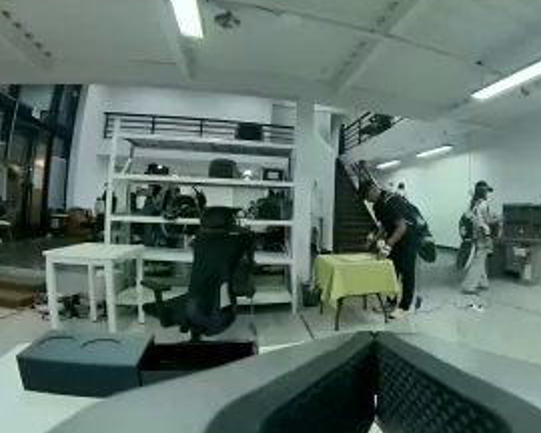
Say which is more distant from the camera: the surface at (451, 211) or the surface at (277, 25).
A. the surface at (451, 211) B. the surface at (277, 25)
Answer: A
Less than 100 cm from the camera: is that where the surface at (239, 181) is?
A. No B. Yes
Answer: A
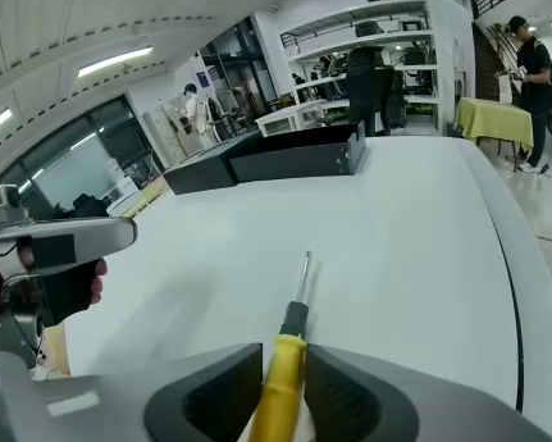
Say which is more distant from the camera: the surface at (432, 218) or the surface at (118, 258).
A. the surface at (432, 218) B. the surface at (118, 258)
Answer: B
Less than 30 cm from the camera: is that where the white table at (402, 235) is?
A. Yes B. No
Answer: A
